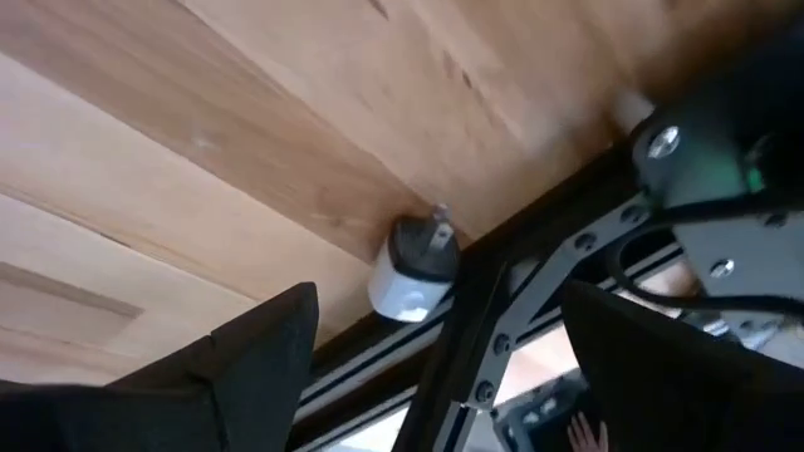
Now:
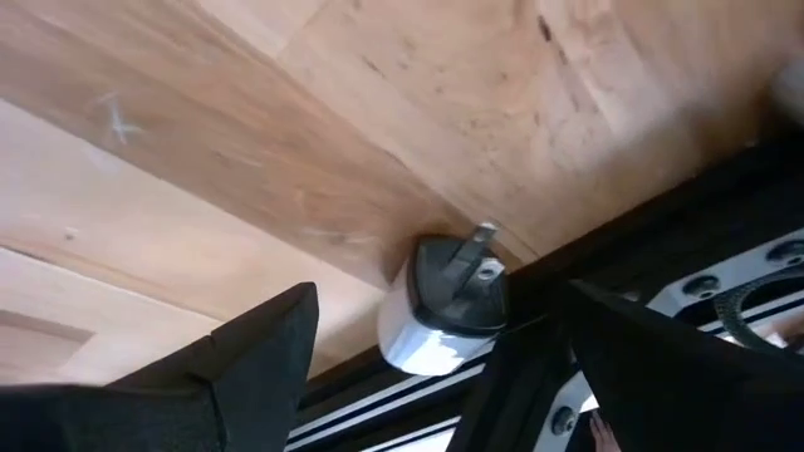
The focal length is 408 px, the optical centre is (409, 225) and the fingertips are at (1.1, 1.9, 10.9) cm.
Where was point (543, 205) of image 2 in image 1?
[478, 193]
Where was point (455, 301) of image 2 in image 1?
[422, 257]
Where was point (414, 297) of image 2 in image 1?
[394, 258]
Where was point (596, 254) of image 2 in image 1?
[518, 227]
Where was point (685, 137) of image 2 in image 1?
[566, 145]
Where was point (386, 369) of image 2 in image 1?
[375, 331]
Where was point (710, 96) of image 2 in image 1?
[575, 118]
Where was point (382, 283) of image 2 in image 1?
[369, 258]
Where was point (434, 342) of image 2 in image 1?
[410, 288]
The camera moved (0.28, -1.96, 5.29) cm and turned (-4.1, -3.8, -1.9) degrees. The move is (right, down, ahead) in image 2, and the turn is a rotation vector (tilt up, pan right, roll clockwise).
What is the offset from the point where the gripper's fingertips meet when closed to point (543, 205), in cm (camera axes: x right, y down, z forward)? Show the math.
Same point in image 1: (478, 193)
Lens distortion: small
Corrected for the turn = (478, 193) rotated by (4.1, 3.8, 1.9) degrees = (508, 166)
Disparity in y = 166 - 205 = -39 px
Pixels from centre = 166 - 225 = -59 px
Depth = (focal length * move down - pixels from centre * move ahead) / disparity = (408 * (-1.96) - (-59) * 5.29) / (-39) = (-799.68 - (-312.11)) / (-39) = -487.57 / (-39) = 12.5 cm
Right of the camera = (x - centre x) * depth / focal length = (543 - 409) * 12.5 / 408 = 4.1 cm
Down from the camera = (y - centre y) * depth / focal length = (205 - 225) * 12.5 / 408 = -0.6 cm
Offset = (right, down, depth) - fingertips = (4.1, -0.6, 12.5) - (1.1, 1.9, 10.9) = (3.0, -2.5, 1.6) cm
Between the fingers? no
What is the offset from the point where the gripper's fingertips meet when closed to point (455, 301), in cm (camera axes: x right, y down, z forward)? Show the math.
Same point in image 1: (422, 257)
Lens distortion: small
Corrected for the turn = (422, 257) rotated by (4.1, 3.8, 1.9) degrees = (449, 229)
Disparity in y = 229 - 301 = -72 px
Pixels from centre = 229 - 225 = 4 px
Depth = (focal length * move down - pixels from centre * move ahead) / disparity = (408 * (-1.96) - 4 * 5.29) / (-72) = (-799.68 - 21.16) / (-72) = -820.84 / (-72) = 11.4 cm
Right of the camera = (x - centre x) * depth / focal length = (455 - 409) * 11.4 / 408 = 1.3 cm
Down from the camera = (y - centre y) * depth / focal length = (301 - 225) * 11.4 / 408 = 2.1 cm
Offset = (right, down, depth) - fingertips = (1.3, 2.1, 11.4) - (1.1, 1.9, 10.9) = (0.2, 0.2, 0.5) cm
Between the fingers? yes
